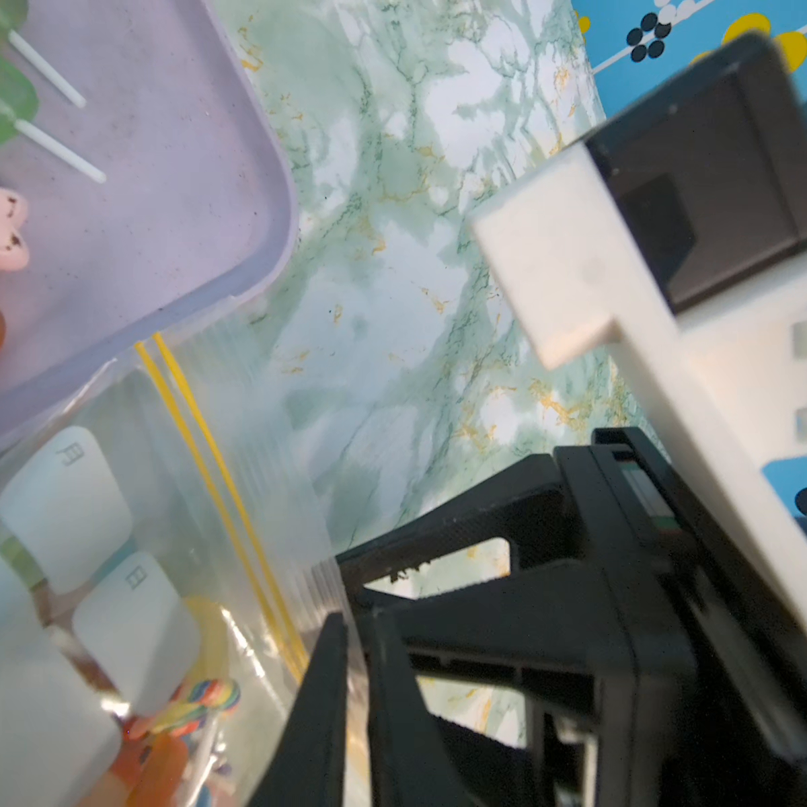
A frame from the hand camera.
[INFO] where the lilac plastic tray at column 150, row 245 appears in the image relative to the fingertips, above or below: Above.
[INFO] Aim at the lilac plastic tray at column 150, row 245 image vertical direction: Up.
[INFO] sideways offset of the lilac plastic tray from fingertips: 2.3 in to the left.
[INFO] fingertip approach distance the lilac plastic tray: 2.9 in.
